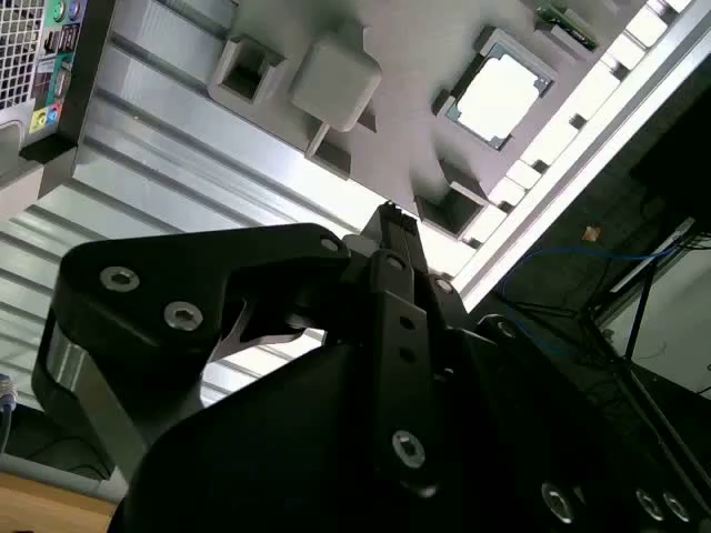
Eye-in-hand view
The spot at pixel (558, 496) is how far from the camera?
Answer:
About 6.8 cm.
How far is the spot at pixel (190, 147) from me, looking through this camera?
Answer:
About 32.4 cm.
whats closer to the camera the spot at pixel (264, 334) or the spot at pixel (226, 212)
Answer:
The spot at pixel (264, 334).
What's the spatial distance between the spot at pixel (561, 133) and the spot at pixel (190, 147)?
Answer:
About 27.2 cm.
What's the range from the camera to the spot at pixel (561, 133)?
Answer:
About 31.8 cm.
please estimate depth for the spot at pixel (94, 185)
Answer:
About 34.0 cm.
